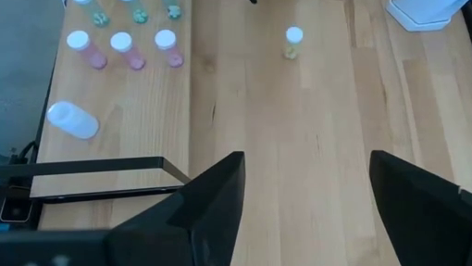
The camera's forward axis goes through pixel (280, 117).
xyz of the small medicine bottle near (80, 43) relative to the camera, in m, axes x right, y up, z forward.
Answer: (-0.261, 0.093, 0.388)
